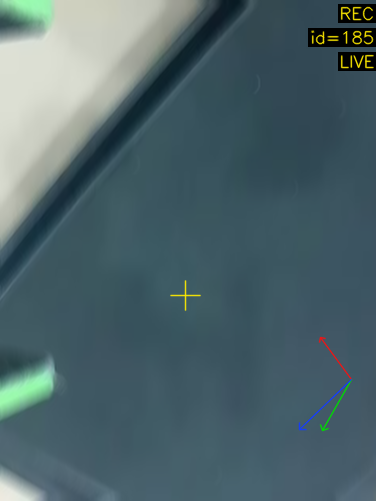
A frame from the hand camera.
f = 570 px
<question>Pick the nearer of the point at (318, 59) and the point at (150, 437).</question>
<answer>the point at (318, 59)</answer>
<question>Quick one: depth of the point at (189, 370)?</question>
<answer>11.4in</answer>
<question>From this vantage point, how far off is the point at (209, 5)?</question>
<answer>9.0in</answer>
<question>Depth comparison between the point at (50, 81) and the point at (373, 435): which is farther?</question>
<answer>the point at (373, 435)</answer>
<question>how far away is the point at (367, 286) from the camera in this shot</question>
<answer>11.4in</answer>
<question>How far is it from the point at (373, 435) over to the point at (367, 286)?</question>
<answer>3.8in</answer>
